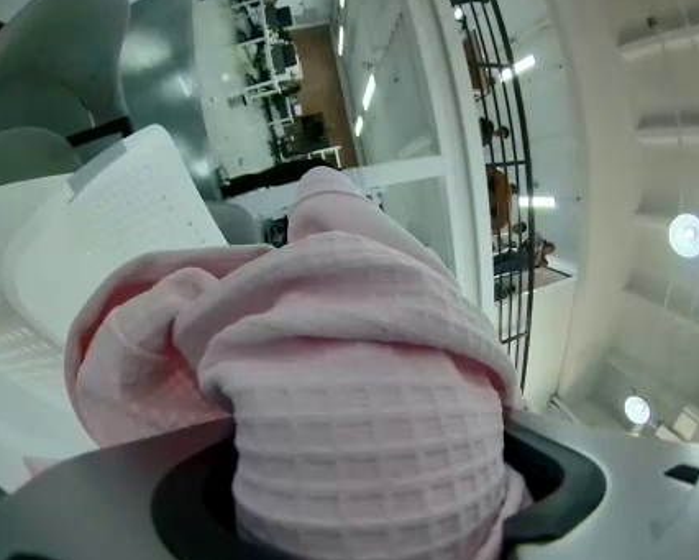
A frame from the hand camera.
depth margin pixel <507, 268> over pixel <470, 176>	2.2 feet.
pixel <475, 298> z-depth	9.7 feet.
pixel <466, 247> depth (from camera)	9.1 feet.
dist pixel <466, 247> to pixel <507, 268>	3.2 feet.
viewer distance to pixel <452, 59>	6.8 feet.
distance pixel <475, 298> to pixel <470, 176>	5.1 feet.
